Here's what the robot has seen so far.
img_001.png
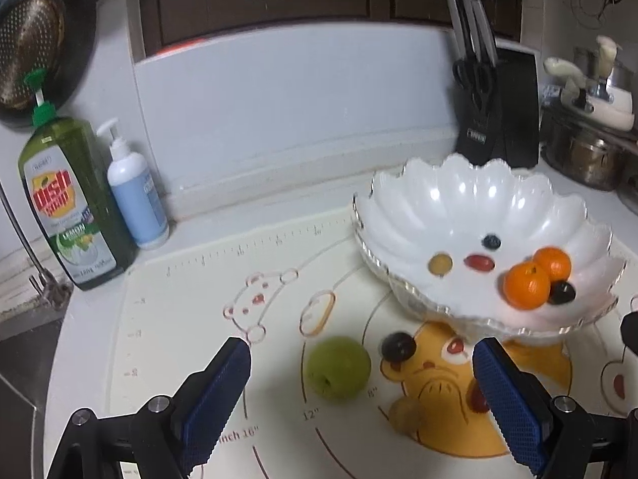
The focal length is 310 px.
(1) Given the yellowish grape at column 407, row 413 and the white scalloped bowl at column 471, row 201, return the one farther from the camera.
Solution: The white scalloped bowl.
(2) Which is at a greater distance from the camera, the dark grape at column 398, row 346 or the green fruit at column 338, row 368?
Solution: The dark grape.
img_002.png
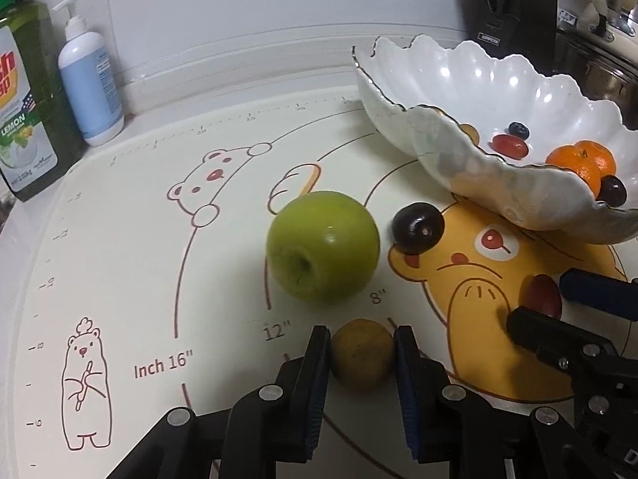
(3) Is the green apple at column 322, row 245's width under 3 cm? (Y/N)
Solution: N.
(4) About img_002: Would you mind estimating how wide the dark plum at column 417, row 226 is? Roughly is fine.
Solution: 3 cm.
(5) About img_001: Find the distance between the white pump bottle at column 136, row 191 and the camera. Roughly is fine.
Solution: 31 cm.
